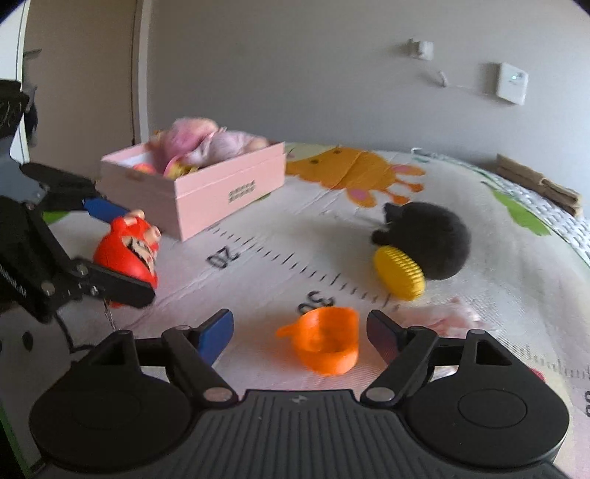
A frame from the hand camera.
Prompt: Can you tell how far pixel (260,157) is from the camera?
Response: 33.8 cm

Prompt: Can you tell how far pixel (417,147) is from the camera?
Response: 101.2 cm

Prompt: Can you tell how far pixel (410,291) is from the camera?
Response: 21.0 cm

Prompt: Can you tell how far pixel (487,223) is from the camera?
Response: 32.4 cm

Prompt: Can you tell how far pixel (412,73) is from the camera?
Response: 86.3 cm

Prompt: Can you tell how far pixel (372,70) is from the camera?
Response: 91.7 cm

